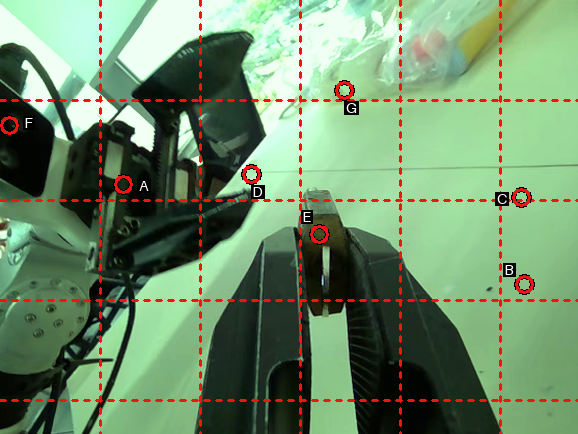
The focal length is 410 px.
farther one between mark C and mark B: mark C
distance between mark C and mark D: 434 millimetres
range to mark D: 617 millimetres
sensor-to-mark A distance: 198 millimetres
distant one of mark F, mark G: mark G
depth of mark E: 94 millimetres
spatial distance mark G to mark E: 420 millimetres
